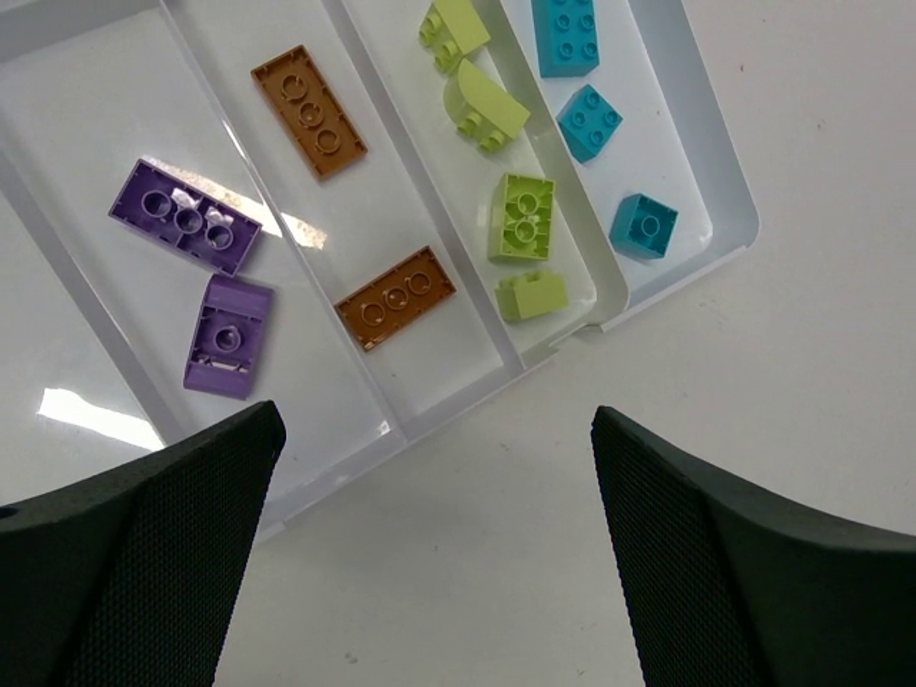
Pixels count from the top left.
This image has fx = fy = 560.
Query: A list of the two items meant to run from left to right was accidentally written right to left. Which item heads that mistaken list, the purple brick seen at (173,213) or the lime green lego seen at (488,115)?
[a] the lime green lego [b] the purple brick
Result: [a] the lime green lego
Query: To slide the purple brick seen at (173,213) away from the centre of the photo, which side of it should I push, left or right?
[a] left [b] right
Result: [b] right
